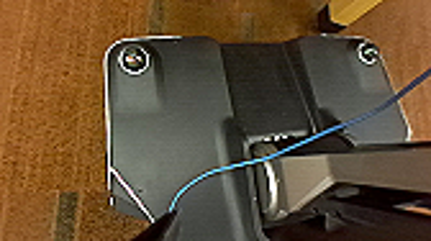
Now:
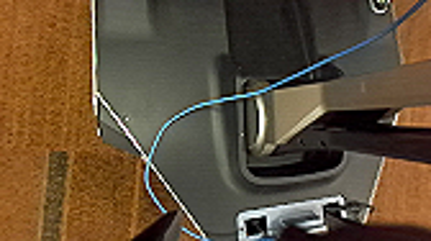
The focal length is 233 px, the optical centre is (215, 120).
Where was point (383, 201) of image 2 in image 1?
hidden
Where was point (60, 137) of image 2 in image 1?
[70, 177]
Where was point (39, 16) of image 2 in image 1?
[52, 65]
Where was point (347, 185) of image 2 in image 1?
hidden
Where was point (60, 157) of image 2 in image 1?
[70, 198]
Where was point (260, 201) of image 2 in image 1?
out of view
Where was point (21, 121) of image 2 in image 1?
[34, 165]
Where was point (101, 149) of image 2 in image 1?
hidden
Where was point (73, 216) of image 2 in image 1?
out of view
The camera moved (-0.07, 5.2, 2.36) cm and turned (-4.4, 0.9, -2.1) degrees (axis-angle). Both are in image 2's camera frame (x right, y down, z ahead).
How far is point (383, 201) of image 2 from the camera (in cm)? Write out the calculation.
Match in image 1: hidden, so can't triangulate
Depth by eye ~ 88.6 cm
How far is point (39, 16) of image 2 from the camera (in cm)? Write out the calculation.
Match in image 1: (52, 65)
Lens distortion: small
Without the rotation = (52, 65) rotated by (4.4, -0.9, 2.1) degrees = (45, 39)
Shift in y = 39 - 16 = 23 px
Pixels from centre = 39 - 120 = -81 px
Depth = (focal length * move down - pixels from centre * move ahead) / shift = (233 * 5.2 - (-81) * 2.36) / 23 = (1211.6 - (-191.16)) / 23 = 1402.76 / 23 = 61.0 cm
